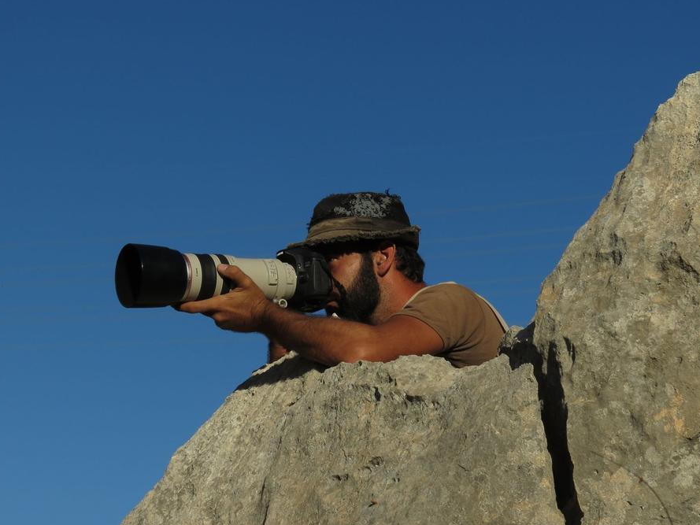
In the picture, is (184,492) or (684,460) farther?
(184,492)

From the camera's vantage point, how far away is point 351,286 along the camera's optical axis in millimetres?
5593

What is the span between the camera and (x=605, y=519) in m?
3.06

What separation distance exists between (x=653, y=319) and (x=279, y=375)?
85.1 inches

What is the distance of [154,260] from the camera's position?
468 centimetres

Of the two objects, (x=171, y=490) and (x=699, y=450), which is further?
(x=171, y=490)

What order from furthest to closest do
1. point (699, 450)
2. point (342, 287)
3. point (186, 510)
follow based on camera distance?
point (342, 287) → point (186, 510) → point (699, 450)

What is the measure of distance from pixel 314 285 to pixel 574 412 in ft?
7.28

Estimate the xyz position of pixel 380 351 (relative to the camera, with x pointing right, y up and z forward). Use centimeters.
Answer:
(13, -38, 446)

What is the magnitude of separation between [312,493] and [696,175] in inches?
68.8

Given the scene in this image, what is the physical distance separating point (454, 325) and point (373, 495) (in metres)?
1.60

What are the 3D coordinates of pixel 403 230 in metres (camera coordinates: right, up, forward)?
(0.29, 0.17, 5.68)

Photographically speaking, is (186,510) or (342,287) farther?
(342,287)

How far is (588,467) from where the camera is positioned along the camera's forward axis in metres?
3.14

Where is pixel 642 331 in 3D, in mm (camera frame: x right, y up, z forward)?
(882, -209, 3162)

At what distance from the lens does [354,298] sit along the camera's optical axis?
5.58 metres

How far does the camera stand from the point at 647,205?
11.3 feet

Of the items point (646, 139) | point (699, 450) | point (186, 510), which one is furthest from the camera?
point (186, 510)

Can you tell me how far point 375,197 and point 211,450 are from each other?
1705 mm

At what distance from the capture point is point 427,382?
12.6 ft

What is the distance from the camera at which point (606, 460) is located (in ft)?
10.2

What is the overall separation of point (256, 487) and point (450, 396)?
1000mm

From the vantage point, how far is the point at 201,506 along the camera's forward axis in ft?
14.5
